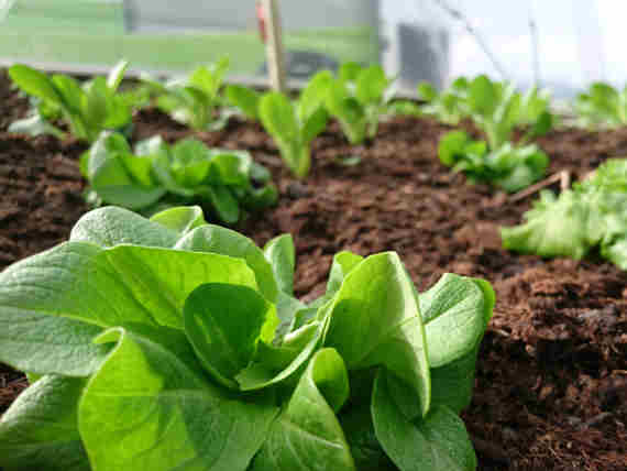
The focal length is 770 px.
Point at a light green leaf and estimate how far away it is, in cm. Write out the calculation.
Position in the image: (381, 322)
Edges: (358, 265), (422, 414)
Apparent size = sqrt((422 - 358)^2 + (414 - 265)^2) = 162 px
Physical size: about 7.2 cm
Distance from the camera = focal length * physical size / apparent size = 770 * 7.2 / 162 = 34.2 cm
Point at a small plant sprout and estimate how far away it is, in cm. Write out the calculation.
Position in the image: (176, 177)
Edges: (81, 166), (275, 188)
Apparent size = sqrt((275 - 81)^2 + (188 - 166)^2) = 195 px
Physical size: about 15.5 cm
Distance from the camera = focal length * physical size / apparent size = 770 * 15.5 / 195 = 61.2 cm
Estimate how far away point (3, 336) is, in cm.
31.9
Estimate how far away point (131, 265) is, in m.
0.34
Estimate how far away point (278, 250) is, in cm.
42.5
